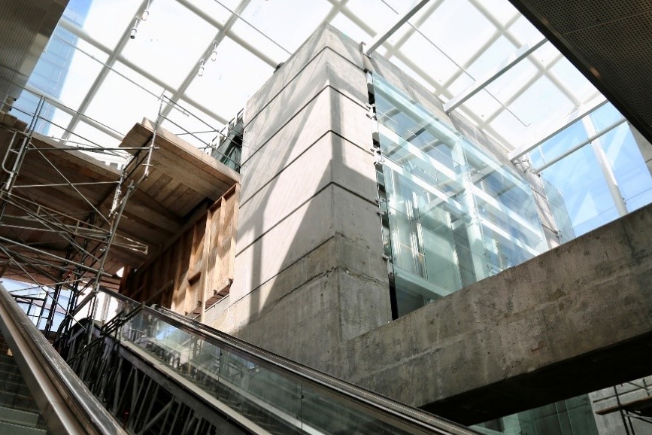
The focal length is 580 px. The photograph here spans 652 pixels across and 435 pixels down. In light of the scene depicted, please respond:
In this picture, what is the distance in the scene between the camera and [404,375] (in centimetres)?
634

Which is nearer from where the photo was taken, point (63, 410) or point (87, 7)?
point (63, 410)

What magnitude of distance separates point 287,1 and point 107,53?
4.68 metres

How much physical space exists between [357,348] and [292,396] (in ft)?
8.38

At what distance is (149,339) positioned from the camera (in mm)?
7056

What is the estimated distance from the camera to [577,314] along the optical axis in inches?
199

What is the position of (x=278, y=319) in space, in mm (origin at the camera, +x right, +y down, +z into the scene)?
(-717, 1540, 8733)

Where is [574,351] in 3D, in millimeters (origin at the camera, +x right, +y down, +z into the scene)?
(2095, 1135, 4925)

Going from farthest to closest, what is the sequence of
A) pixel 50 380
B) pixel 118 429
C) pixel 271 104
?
pixel 271 104
pixel 50 380
pixel 118 429

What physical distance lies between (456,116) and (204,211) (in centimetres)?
648

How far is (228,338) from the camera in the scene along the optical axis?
5.94 meters

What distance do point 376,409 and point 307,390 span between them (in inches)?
28.8

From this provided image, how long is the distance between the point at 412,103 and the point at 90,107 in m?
8.83

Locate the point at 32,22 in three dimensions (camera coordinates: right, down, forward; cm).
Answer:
(-452, -301, 895)

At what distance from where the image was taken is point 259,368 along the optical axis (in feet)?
16.6

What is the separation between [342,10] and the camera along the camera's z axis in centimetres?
1393

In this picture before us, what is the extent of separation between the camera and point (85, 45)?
14.2m

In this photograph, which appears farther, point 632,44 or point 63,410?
point 632,44

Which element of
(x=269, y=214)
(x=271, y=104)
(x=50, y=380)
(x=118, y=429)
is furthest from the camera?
(x=271, y=104)

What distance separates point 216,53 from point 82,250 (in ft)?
21.0

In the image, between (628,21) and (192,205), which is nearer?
(628,21)

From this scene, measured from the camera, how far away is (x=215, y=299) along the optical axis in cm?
1115

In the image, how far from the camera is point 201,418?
5142 mm
